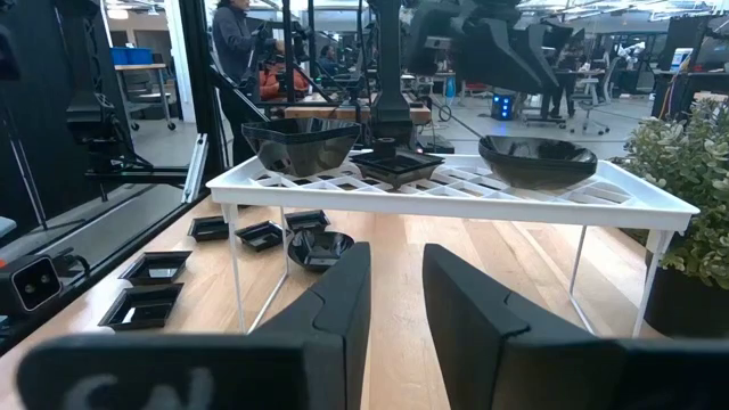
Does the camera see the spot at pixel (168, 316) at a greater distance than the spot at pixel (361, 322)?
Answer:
Yep
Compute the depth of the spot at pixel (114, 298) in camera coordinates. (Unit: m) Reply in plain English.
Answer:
0.402 m or so.
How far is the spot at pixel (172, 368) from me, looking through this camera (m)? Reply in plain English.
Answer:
That's 0.034 m.
